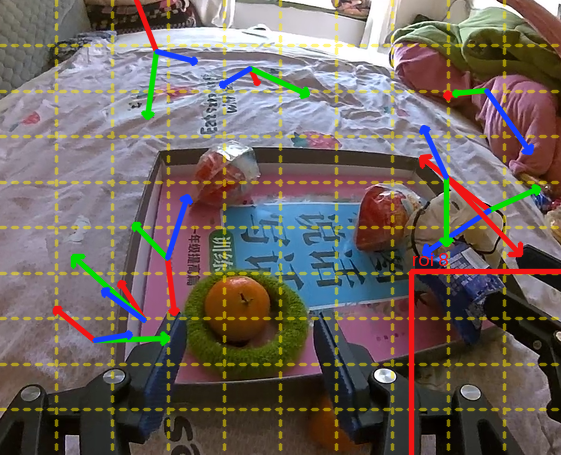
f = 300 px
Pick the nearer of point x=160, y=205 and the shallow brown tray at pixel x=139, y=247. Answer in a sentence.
It looks like the shallow brown tray at pixel x=139, y=247 is nearer.
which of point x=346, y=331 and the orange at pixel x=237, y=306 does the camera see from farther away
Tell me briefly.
Probably point x=346, y=331.
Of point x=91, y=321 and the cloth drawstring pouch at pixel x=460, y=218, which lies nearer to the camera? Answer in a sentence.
Point x=91, y=321 is closest.
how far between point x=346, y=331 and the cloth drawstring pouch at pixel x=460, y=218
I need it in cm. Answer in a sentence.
It's about 12.7 cm.
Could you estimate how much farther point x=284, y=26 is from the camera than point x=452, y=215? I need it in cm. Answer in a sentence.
Point x=284, y=26 is 211.0 cm farther back.
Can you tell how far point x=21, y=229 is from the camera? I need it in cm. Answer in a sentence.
That's 19.5 cm.
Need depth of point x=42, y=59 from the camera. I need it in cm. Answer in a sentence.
The camera is 68.9 cm from point x=42, y=59.
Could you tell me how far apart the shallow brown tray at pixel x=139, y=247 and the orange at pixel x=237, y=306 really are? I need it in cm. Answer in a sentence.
My estimate is 9.0 cm.
